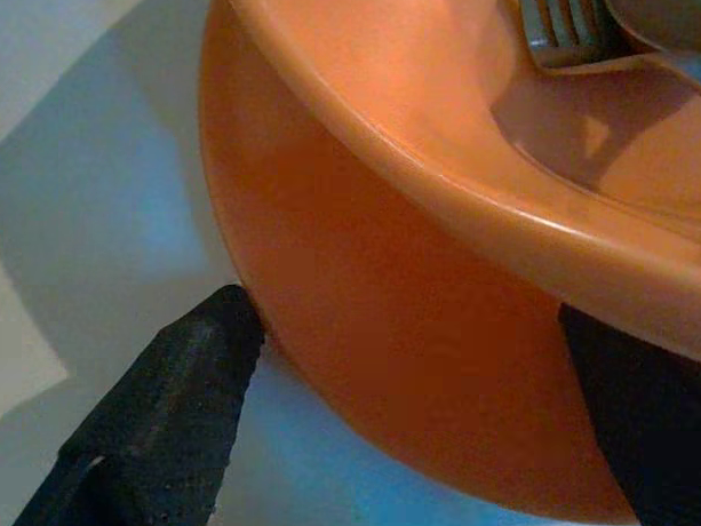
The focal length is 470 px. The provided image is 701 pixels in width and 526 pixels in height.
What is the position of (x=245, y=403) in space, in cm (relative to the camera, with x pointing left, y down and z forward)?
(2.2, 2.9, 9.5)

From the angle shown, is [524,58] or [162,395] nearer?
[162,395]

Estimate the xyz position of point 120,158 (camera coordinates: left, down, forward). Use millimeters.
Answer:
(61, -28, 122)

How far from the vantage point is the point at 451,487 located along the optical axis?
8.3 centimetres

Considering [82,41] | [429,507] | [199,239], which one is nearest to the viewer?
[429,507]

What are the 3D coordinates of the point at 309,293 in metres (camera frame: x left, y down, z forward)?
(0.008, 0.006, 0.090)

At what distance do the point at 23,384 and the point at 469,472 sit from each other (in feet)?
0.323

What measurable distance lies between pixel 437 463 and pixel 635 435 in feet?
0.107

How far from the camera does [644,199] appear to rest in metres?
0.102

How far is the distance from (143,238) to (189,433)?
0.200 feet

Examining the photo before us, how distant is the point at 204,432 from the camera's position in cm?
7.3

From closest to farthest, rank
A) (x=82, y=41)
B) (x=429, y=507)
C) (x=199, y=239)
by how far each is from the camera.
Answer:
(x=429, y=507) < (x=199, y=239) < (x=82, y=41)

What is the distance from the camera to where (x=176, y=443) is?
0.216 ft

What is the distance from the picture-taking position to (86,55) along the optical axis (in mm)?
136

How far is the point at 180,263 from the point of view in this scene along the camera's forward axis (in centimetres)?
11.0

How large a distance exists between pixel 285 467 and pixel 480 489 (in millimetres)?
39

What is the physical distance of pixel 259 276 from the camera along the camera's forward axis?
91mm

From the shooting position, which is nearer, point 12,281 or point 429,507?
point 429,507

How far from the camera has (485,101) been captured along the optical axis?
111mm

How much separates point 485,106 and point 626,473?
81mm

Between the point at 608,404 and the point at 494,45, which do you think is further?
the point at 494,45

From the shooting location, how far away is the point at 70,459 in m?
0.057

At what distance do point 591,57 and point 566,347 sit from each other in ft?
0.232
